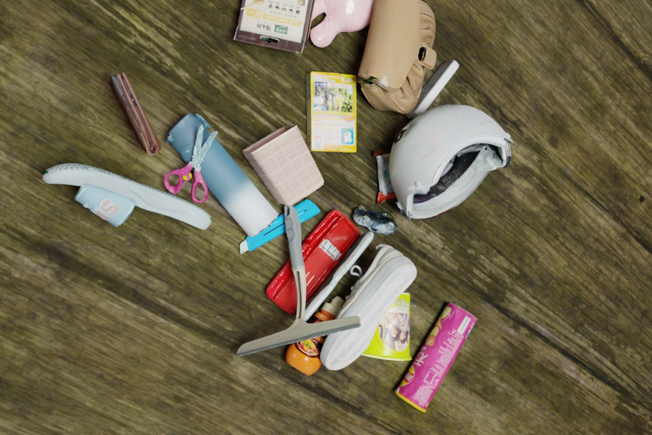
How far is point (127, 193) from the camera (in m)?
0.808
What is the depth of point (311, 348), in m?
0.972
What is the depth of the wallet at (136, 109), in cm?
83.6
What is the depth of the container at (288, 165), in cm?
94.1
